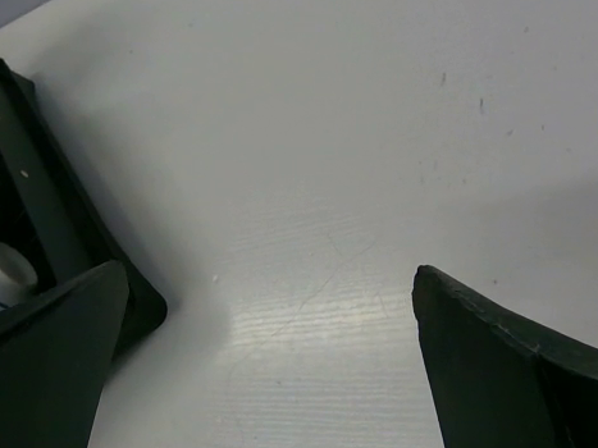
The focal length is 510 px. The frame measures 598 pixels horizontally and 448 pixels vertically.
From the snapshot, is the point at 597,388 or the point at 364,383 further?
the point at 364,383

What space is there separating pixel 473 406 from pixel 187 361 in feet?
1.098

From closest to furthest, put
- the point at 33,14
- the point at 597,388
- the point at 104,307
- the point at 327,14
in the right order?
1. the point at 597,388
2. the point at 104,307
3. the point at 327,14
4. the point at 33,14

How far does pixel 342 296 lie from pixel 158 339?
0.556ft

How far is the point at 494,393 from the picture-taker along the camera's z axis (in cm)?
9.2

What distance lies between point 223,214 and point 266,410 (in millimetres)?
161

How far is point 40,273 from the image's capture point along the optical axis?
45.6cm

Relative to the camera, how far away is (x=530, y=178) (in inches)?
12.69

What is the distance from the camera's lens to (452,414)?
0.116 metres

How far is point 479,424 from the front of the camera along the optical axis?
0.099 meters

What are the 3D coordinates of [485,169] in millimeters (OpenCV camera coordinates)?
(124, -36, 337)

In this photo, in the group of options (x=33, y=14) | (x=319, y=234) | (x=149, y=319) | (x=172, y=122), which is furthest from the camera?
(x=33, y=14)

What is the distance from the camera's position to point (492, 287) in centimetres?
31.6

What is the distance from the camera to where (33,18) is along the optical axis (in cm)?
65.8

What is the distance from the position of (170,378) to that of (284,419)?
4.26 inches

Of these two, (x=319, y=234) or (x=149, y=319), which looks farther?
(x=149, y=319)

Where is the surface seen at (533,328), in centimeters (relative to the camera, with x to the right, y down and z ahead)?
(4.4, 2.0, 9.6)

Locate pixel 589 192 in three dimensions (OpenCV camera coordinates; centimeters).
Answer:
(17.5, -1.9, 30.5)

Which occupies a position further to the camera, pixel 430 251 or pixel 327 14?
pixel 327 14

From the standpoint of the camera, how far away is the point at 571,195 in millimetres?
309

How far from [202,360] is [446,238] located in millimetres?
209

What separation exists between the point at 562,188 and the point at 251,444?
0.270 meters

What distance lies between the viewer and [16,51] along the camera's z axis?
0.656 m
